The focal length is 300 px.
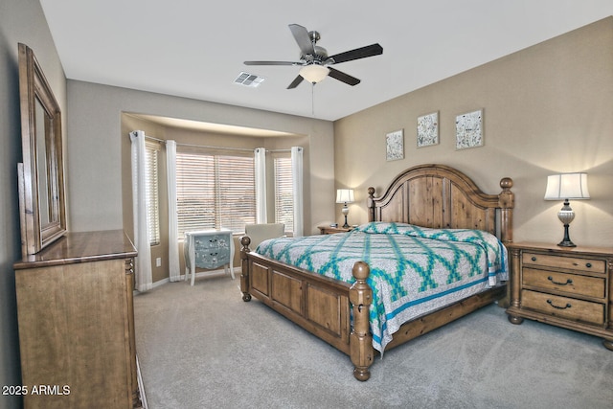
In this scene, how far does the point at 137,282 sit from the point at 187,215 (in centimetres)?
134

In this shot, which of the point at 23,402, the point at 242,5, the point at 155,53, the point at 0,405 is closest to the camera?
the point at 0,405

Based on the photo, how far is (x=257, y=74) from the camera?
3641 mm

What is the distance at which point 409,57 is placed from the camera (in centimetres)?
333

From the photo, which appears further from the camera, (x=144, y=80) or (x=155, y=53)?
(x=144, y=80)

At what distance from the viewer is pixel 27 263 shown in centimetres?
138

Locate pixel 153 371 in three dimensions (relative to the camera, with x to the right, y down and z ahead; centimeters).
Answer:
(-116, 126, 229)

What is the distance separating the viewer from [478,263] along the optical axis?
3020 mm

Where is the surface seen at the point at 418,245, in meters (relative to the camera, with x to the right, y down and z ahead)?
(1.17, 0.43, 3.18)

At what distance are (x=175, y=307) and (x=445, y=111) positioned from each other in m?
4.30

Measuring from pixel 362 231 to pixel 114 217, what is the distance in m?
3.36

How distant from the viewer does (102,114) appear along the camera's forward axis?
381 centimetres

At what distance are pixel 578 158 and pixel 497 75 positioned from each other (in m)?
1.28

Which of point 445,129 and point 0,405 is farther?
point 445,129

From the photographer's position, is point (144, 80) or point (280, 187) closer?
point (144, 80)

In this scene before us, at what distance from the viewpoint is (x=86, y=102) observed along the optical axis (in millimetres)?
3723

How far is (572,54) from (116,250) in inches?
168

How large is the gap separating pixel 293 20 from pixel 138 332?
10.6 feet

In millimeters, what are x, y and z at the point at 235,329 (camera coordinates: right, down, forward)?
(-714, 1245, 3025)

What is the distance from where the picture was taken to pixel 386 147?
4.94m

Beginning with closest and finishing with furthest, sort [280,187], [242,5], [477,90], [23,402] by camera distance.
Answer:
[23,402] → [242,5] → [477,90] → [280,187]

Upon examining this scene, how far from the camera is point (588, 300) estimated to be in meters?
2.60

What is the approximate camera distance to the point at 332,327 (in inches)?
95.3
